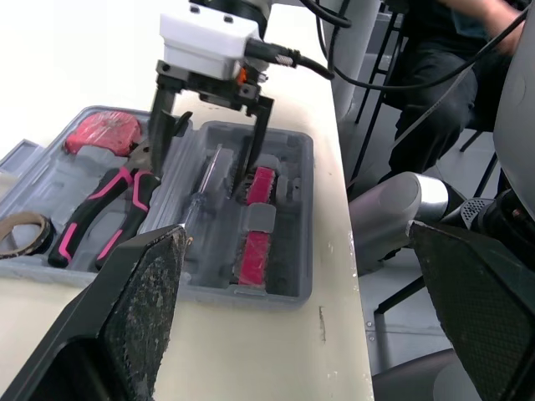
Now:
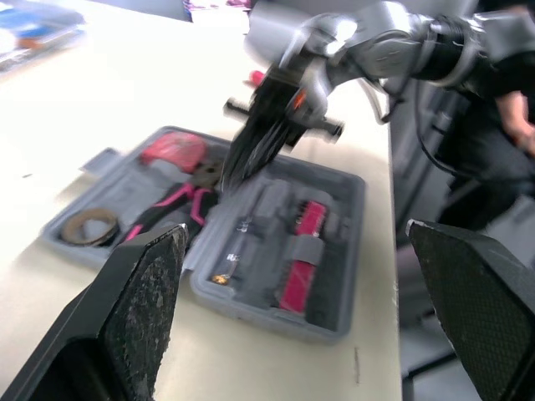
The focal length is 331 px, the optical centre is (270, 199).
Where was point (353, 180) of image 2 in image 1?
[299, 137]
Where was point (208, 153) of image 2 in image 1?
[142, 130]
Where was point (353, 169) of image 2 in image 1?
[298, 125]
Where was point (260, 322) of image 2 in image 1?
[221, 302]
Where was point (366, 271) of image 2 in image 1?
[322, 230]
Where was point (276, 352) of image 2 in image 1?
[241, 328]
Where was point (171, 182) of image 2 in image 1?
[105, 169]
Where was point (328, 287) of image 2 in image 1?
[285, 253]
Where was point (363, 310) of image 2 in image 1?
[322, 269]
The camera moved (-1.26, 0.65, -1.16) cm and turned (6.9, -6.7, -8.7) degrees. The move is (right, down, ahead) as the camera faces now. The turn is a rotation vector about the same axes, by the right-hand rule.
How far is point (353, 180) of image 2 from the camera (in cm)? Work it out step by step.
Same point in image 1: (299, 137)
Lens distortion: small
Corrected for the turn = (299, 137) rotated by (-6.9, 6.7, 8.7) degrees = (344, 185)
Parallax in x = 344 − 353 = -9 px, too small to triangulate
Depth ≈ 34.8 cm
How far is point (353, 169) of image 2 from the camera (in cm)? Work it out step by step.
Same point in image 1: (298, 125)
Lens distortion: small
Corrected for the turn = (298, 125) rotated by (-6.9, 6.7, 8.7) degrees = (345, 173)
Parallax in x = 345 − 353 = -8 px, too small to triangulate
Depth ≈ 39.7 cm
